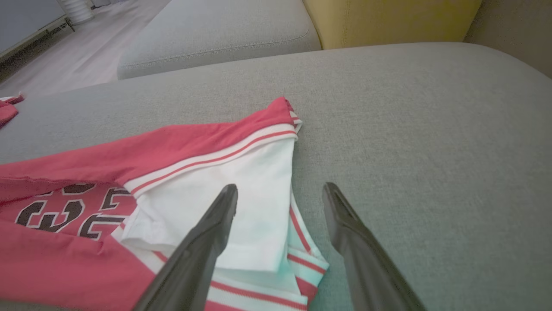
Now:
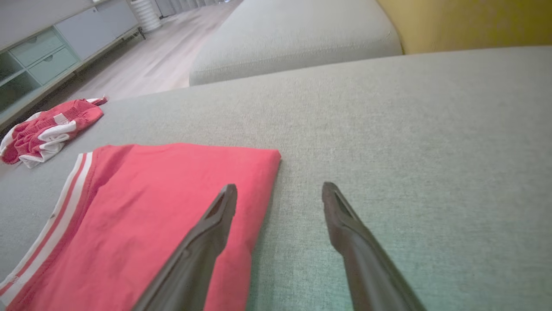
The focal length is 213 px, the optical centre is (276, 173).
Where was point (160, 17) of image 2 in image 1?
[92, 7]
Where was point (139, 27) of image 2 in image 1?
[66, 18]
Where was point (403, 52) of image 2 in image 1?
[322, 47]
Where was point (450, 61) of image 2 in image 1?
[340, 56]
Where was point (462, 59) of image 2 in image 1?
[349, 54]
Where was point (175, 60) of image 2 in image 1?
[110, 54]
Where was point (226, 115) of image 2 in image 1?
[142, 106]
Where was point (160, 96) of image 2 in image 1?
[80, 91]
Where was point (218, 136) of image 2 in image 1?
[133, 126]
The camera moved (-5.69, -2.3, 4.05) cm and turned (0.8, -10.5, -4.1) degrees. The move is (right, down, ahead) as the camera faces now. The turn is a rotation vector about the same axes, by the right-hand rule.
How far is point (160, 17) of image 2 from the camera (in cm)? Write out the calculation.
Match in image 1: (92, 7)
Lens distortion: too large to triangulate
Estimated depth ≈ 338.2 cm
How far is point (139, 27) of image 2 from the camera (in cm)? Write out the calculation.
Match in image 1: (66, 18)
Lens distortion: too large to triangulate
Estimated depth ≈ 260.2 cm
